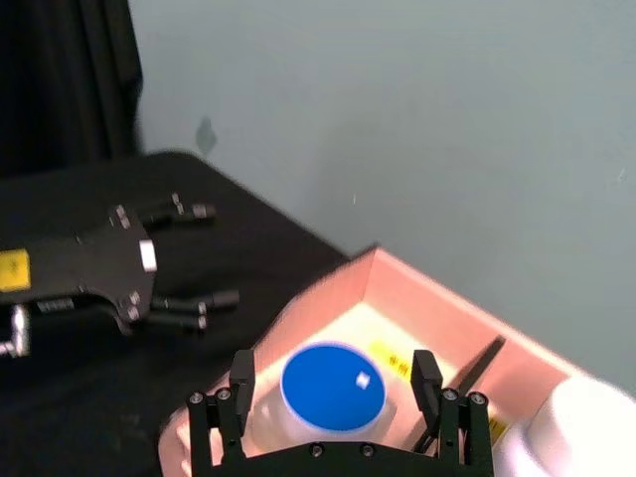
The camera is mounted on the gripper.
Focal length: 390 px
Depth-wise, of point (521, 102) and point (21, 178), the nearer is point (521, 102).
Measured from the camera, the farther of point (366, 221) and point (496, 364) is point (366, 221).
Comparing how far point (71, 26) and point (423, 340) are from the camera, the farther is point (71, 26).
Point (386, 23) is at a depth of 38.9 cm.
Taking depth into account, point (21, 178) and point (521, 102) are 67.3 cm apart.
